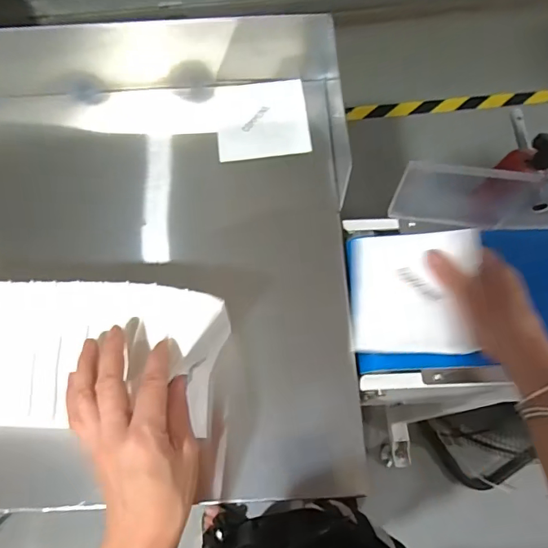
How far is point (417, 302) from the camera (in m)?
0.455
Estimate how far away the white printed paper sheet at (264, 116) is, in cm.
58.5
